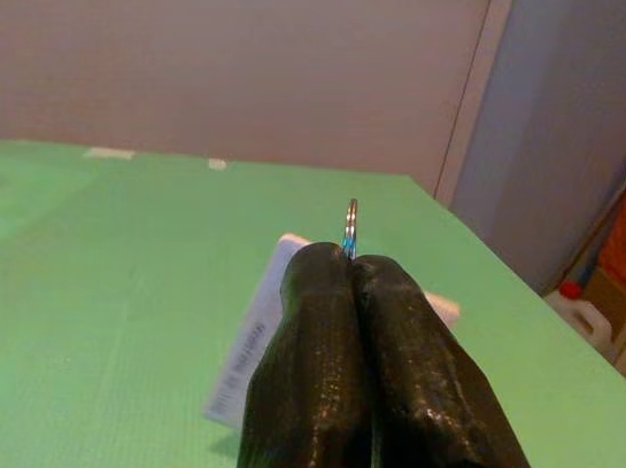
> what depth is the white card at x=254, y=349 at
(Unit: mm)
Approximately 152 millimetres.
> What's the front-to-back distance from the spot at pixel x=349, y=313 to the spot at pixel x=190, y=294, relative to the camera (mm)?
The gap is 200 millimetres.
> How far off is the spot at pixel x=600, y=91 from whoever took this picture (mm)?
Close to 841 millimetres.
